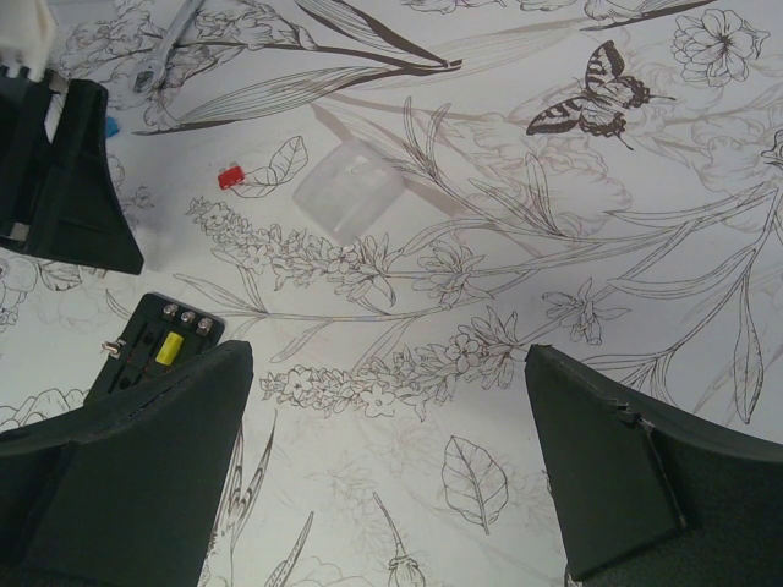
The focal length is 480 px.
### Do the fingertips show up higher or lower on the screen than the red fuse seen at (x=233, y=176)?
lower

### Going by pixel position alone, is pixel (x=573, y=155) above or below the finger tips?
above

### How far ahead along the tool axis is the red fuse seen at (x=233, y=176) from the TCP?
approximately 22 cm

